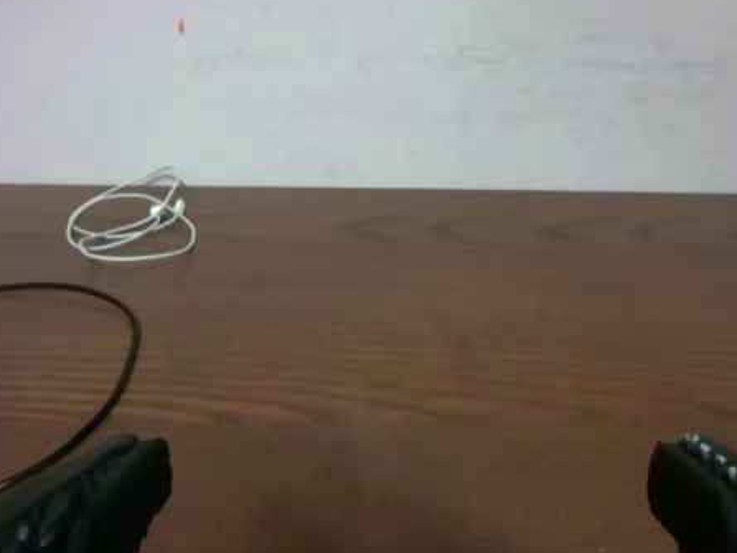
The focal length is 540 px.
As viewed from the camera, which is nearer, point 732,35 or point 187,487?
point 187,487

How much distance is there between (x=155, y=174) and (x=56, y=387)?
328 millimetres

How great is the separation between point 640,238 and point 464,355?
262 mm

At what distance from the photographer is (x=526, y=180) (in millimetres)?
595

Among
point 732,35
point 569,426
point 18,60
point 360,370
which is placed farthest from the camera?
point 18,60

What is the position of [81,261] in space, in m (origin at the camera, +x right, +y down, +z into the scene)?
(-0.247, -0.013, 0.484)

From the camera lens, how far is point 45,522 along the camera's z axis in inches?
2.66

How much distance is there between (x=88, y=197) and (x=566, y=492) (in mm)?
558

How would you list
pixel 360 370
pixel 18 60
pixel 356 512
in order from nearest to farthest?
1. pixel 356 512
2. pixel 360 370
3. pixel 18 60

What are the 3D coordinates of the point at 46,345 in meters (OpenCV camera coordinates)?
(-0.221, 0.048, 0.388)

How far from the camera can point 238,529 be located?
264mm

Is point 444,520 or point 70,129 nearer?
point 444,520

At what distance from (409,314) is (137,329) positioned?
198 mm

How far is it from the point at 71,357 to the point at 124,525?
0.336 meters

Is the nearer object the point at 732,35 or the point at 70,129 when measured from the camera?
the point at 732,35

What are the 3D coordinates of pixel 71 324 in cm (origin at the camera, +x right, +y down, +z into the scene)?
(-21.5, 3.5, 40.7)

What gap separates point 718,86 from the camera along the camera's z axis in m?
0.529

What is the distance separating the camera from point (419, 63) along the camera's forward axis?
0.538 m

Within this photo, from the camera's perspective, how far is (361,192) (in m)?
0.607

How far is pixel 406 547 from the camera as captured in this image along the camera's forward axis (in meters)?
0.252

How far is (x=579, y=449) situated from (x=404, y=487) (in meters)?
0.103

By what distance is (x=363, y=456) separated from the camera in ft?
0.979

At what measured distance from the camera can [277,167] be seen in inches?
23.84
